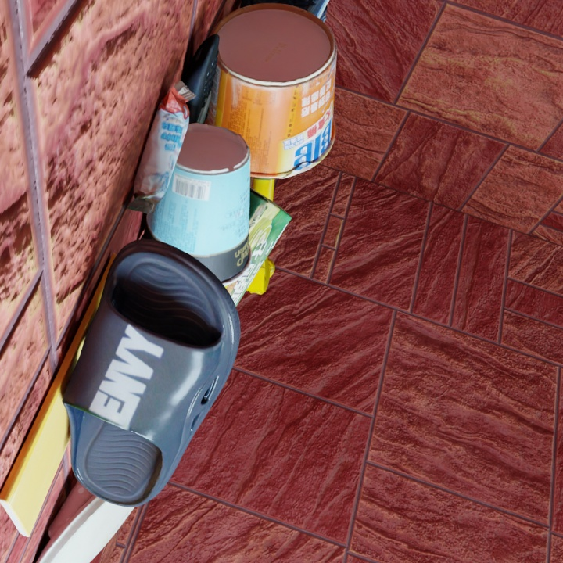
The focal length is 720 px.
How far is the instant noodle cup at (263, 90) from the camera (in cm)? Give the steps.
Edge pixels: (274, 3), (274, 179)
True span across the line of sight ~ 17.6 cm
Span in the image = 179 - 3 = 176 px
Depth = focal length * true span / span in the image = 720 * 17.6 / 176 = 72.0 cm
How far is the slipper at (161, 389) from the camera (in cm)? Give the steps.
Edge pixels: (193, 257), (102, 499)
True span across the line of sight ~ 19.5 cm
Span in the image = sqrt((193 - 102)**2 + (499 - 257)**2) = 259 px
Depth = focal length * true span / span in the image = 720 * 19.5 / 259 = 54.2 cm
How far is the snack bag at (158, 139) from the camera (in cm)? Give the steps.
Edge pixels: (184, 83), (140, 212)
True span across the line of sight ~ 10.7 cm
Span in the image = sqrt((184 - 140)**2 + (212 - 83)**2) = 136 px
Depth = focal length * true span / span in the image = 720 * 10.7 / 136 = 56.6 cm
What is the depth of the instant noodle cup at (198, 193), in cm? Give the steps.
Edge pixels: (218, 126), (219, 280)
True span across the line of sight ~ 13.9 cm
Span in the image = sqrt((219 - 218)**2 + (280 - 126)**2) = 154 px
Depth = focal length * true span / span in the image = 720 * 13.9 / 154 = 65.0 cm
